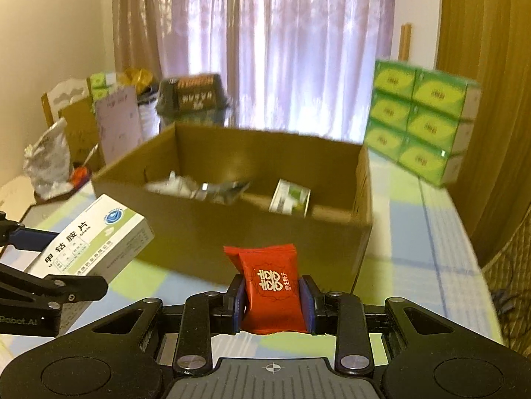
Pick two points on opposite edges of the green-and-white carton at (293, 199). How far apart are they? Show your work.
True size ≈ 5.6 cm
Endpoints: (273, 194), (308, 203)
Size in pixels = √((308 − 273)² + (203 − 194)²) = 36 px
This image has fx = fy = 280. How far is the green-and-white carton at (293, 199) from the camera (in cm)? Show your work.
Distance from the camera = focal length × true size ÷ size in pixels = 280 × 5.6 ÷ 36 = 43.6 cm
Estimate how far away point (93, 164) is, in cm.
111.1
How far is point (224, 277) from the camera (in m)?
0.320
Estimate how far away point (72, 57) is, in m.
1.269
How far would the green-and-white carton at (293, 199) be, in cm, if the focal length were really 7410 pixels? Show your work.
Distance from the camera = focal length × true size ÷ size in pixels = 7410 × 5.6 ÷ 36 = 1152.7 cm
